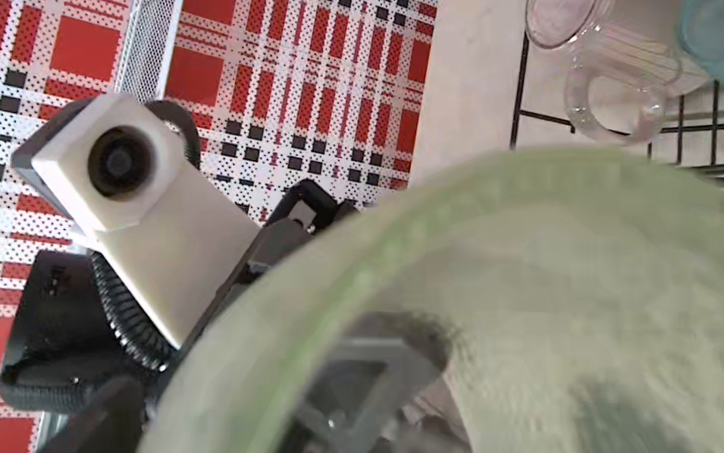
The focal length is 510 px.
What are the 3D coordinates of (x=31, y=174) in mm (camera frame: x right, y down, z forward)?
(-97, -15, 149)

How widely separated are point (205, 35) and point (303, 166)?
0.234m

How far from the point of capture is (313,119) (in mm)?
785

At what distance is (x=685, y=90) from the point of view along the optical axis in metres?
0.360

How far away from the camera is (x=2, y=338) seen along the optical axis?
0.667 meters

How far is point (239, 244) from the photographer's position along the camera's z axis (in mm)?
200

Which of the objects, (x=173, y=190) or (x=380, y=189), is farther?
(x=380, y=189)

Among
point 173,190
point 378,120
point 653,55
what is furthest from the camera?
point 378,120

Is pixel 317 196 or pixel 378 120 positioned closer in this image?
pixel 317 196

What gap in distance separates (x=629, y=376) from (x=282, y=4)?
0.723m

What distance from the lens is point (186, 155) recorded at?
0.191 metres

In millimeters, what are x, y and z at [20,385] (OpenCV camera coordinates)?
(-138, 58, 221)

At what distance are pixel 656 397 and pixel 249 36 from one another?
0.706 m

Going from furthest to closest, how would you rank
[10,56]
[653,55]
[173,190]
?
[10,56] → [653,55] → [173,190]

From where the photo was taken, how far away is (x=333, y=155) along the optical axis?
2.646 ft

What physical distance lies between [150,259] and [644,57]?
0.319 metres

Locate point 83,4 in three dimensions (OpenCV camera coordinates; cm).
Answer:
(-36.9, -27.3, 63.4)

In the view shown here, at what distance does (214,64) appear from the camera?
711mm

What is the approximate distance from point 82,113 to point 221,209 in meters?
0.058

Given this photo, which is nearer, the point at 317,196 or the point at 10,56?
the point at 317,196

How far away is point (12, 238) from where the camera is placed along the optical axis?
0.651 meters

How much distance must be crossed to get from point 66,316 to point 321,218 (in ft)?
0.372

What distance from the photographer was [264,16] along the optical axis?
0.730 metres
